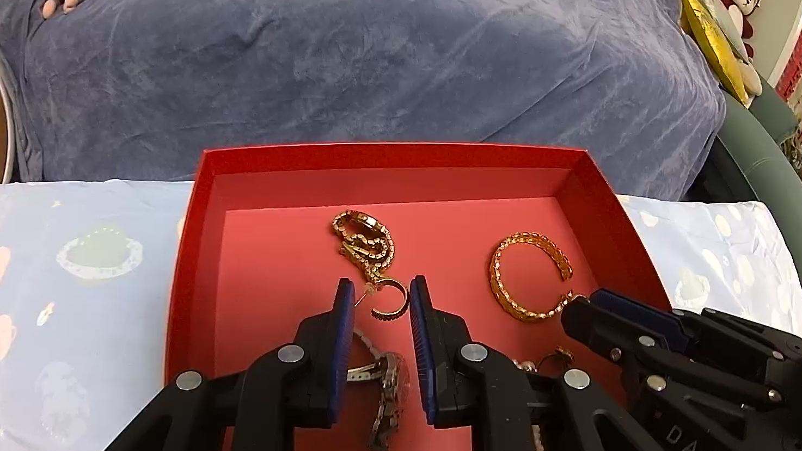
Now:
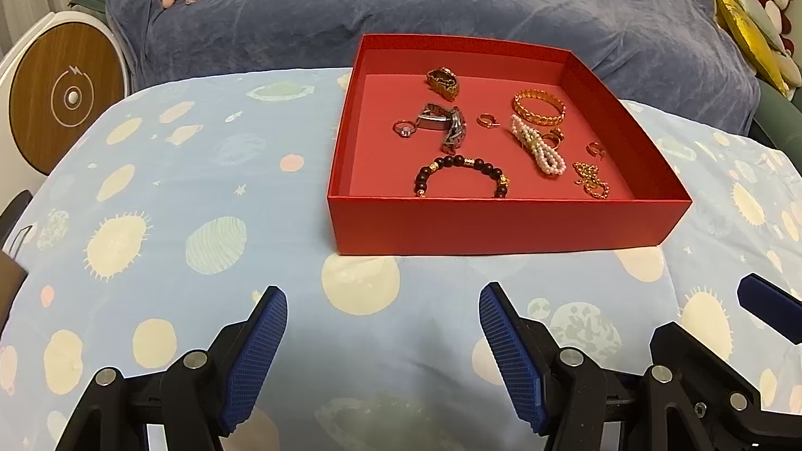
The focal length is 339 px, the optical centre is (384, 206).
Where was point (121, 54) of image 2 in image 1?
[1, 82]
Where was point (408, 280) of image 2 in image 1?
out of view
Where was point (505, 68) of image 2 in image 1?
[477, 185]
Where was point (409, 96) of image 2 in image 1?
[300, 281]
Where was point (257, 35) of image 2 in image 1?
[135, 52]
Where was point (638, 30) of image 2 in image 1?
[609, 40]
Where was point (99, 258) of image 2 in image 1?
out of view
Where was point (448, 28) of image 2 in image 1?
[374, 37]
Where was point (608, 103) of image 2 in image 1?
[646, 287]
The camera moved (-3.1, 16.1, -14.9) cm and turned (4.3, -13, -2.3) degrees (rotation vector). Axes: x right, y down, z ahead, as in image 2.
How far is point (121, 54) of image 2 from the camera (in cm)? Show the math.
Match in image 1: (1, 82)
Lens distortion: too large to triangulate
Depth ≈ 75.0 cm
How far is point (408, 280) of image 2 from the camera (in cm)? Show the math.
Match in image 1: out of view, so can't triangulate
Depth ≈ 19.0 cm
